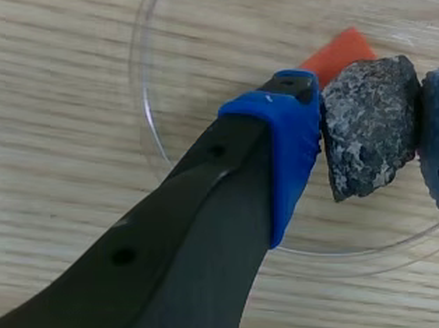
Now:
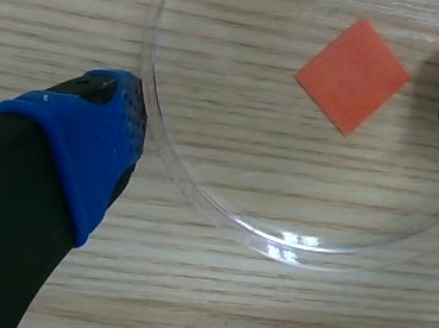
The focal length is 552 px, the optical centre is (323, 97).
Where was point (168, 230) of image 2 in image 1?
hidden
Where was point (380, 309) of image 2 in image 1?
[336, 320]
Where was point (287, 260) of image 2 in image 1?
hidden
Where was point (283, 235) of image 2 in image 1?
hidden
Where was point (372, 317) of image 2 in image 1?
out of view
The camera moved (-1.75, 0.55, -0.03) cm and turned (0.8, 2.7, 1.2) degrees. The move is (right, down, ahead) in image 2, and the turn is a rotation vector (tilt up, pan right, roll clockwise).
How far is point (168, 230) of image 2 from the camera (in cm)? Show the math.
In image 1: hidden, so can't triangulate
Depth by eye ~ 13.2 cm
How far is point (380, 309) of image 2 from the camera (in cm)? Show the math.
In image 1: (336, 320)
Lens distortion: small
With the camera's turn undone = (336, 320) rotated by (-0.8, -2.7, -1.2) degrees = (315, 329)
Disparity in x = 315 - 380 = -65 px
Pixels from centre = 315 - 323 = -8 px
Depth = (focal length * move right - pixels from centre * move ahead) / disparity = (552 * (-1.75) - (-8) * (-0.03)) / (-65) = (-966 - 0.24) / (-65) = -966.24 / (-65) = 14.9 cm
